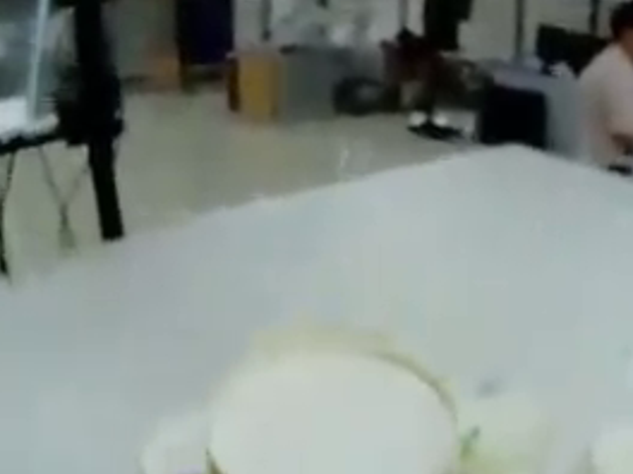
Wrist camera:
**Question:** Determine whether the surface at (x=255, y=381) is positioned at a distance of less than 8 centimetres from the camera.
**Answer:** no

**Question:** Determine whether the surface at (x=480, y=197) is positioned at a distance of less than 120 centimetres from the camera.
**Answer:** yes

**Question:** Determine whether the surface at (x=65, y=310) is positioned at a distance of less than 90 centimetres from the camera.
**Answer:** yes

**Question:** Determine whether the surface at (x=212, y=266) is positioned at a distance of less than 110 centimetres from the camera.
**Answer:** yes

